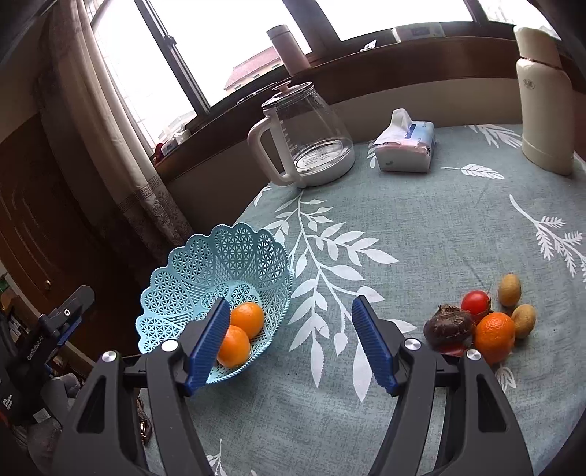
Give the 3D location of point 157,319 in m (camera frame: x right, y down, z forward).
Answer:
(-0.180, 0.105, 0.252)

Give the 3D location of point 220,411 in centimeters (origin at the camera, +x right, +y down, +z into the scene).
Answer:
(-7.2, 17.2, 17.3)

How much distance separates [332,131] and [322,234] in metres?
0.212

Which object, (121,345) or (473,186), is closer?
(473,186)

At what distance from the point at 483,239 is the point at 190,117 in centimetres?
105.4

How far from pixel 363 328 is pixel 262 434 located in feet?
0.489

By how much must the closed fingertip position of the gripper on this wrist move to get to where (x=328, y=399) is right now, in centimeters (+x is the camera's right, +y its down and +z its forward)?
(3.0, 9.7, 2.6)

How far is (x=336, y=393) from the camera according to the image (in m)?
0.156

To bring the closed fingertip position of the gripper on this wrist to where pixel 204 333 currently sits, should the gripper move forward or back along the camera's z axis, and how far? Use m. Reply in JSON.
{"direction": "back", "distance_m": 0.045}

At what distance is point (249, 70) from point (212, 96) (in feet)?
0.669

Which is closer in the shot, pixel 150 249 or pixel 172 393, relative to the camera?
pixel 172 393

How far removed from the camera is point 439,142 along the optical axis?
347mm

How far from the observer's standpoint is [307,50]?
1.715 feet

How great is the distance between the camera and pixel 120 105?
63.1 centimetres

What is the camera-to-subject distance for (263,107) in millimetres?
363

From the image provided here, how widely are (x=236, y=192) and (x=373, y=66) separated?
0.633 metres

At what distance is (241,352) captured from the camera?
18.4 centimetres

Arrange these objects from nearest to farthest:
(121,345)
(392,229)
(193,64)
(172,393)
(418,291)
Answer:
1. (172,393)
2. (418,291)
3. (392,229)
4. (193,64)
5. (121,345)

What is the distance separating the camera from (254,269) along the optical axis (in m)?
0.298

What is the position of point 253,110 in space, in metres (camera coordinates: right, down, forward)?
(-0.112, -0.389, 0.577)

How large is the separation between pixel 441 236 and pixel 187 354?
258mm

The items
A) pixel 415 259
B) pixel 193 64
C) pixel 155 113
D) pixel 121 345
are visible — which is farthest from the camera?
pixel 121 345

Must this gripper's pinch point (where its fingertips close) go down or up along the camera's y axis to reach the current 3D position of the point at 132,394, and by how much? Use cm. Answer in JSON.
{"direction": "down", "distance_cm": 2.2}

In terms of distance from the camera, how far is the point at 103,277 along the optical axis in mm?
1171

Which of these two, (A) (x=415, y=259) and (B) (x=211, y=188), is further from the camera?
(B) (x=211, y=188)

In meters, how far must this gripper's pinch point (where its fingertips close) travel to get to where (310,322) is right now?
0.105

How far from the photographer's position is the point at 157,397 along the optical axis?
4.6 centimetres
